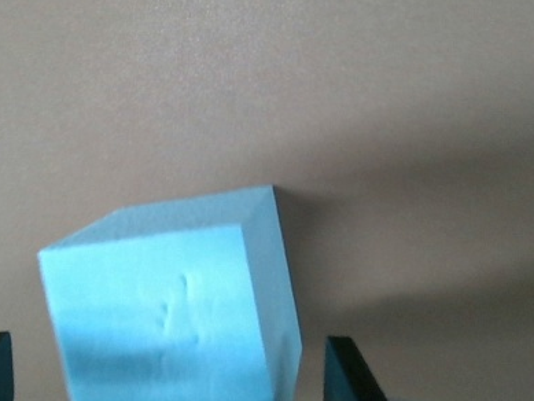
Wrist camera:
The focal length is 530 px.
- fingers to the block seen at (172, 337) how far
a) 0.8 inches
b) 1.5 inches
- b
